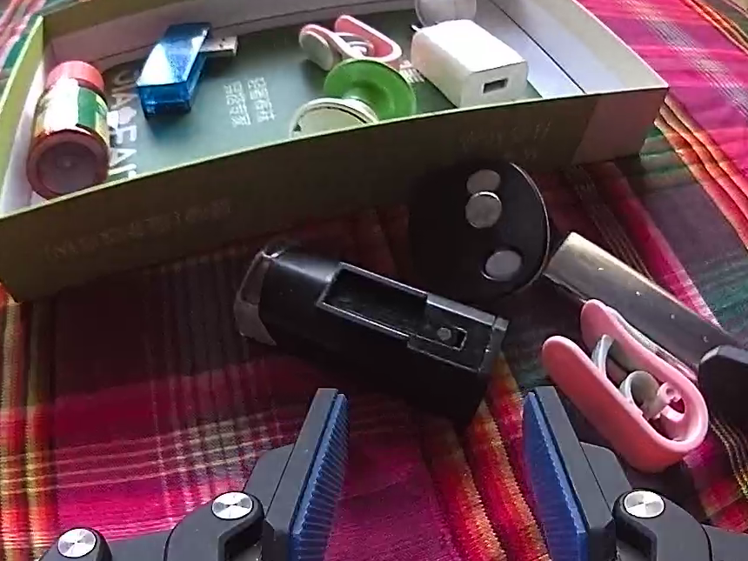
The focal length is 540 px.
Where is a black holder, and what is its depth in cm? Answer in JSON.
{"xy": [371, 326], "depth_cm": 12.4}
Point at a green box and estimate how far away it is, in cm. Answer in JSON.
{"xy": [294, 187], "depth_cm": 15.0}
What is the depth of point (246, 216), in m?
0.151
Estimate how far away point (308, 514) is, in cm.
7.9
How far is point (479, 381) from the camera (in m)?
0.122
